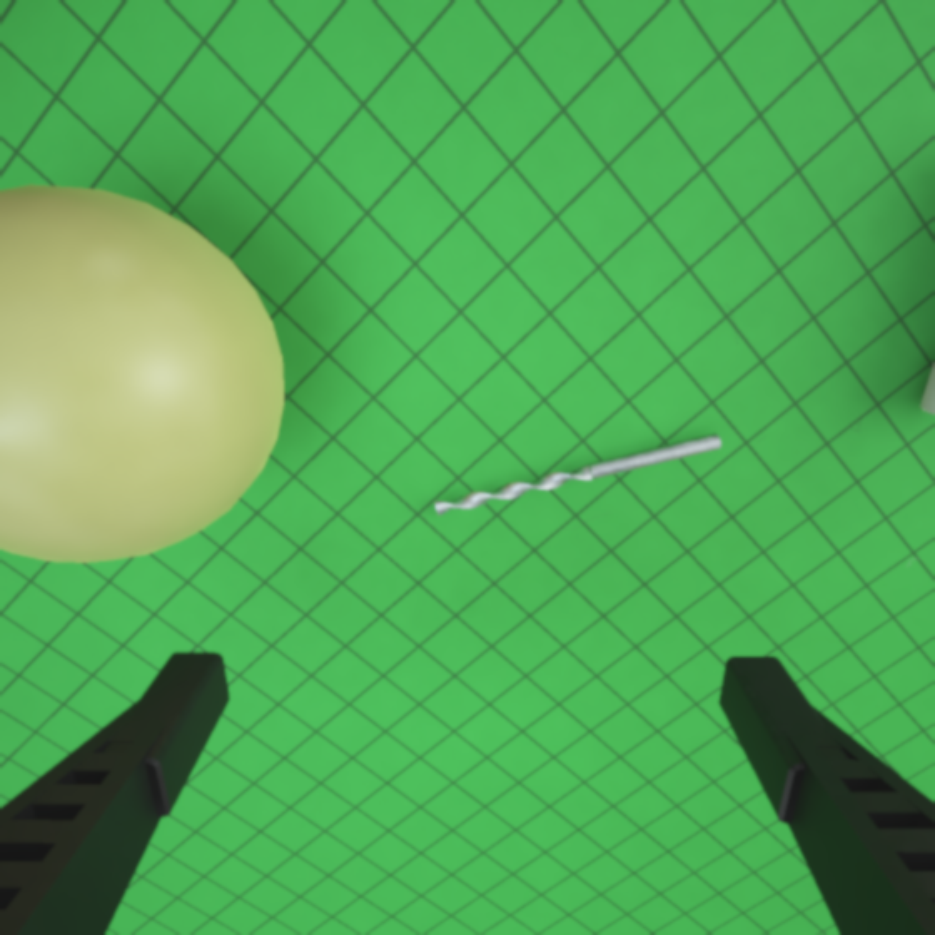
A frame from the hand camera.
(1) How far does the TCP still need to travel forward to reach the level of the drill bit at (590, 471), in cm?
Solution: approximately 3.3 cm
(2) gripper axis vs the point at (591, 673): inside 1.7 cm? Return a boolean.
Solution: false
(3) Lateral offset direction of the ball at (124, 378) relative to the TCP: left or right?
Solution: left
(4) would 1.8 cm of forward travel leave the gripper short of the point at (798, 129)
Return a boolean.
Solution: true
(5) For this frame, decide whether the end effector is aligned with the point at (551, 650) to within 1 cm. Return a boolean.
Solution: false
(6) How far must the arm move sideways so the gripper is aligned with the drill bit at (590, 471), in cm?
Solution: 2.5 cm to the right
